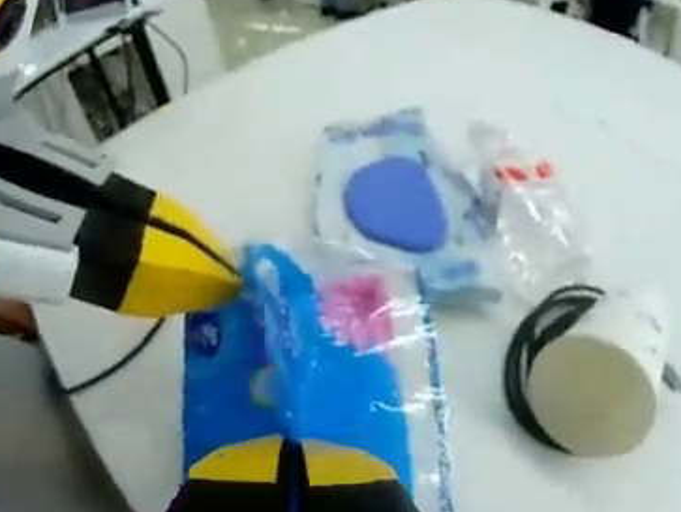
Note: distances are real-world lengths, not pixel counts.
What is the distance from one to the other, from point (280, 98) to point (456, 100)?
21.7cm

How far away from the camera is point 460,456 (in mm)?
185

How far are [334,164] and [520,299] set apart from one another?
0.19 m

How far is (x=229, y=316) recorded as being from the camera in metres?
0.14

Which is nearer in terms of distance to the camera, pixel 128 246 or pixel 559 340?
pixel 128 246

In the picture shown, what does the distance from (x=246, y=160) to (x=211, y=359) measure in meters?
0.28

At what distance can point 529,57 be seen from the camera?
54.0 cm

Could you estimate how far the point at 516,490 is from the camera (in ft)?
0.55

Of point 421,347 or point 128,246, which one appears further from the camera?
point 421,347

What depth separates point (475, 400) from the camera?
0.21 metres

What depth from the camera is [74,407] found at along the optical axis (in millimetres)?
211

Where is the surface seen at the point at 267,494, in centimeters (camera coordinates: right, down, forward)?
(-1.4, 5.1, 7.3)

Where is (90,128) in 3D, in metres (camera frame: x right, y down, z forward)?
(-1.122, -0.601, 1.499)

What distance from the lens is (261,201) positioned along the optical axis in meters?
0.33

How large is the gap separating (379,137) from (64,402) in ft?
1.14

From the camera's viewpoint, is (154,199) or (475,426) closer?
(154,199)

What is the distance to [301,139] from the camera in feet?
1.30

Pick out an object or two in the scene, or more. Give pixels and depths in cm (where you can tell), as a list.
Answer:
- black coiled cable (522,381)
- packet (327,359): 13.2 cm
- white paper cup (599,377): 14.5 cm
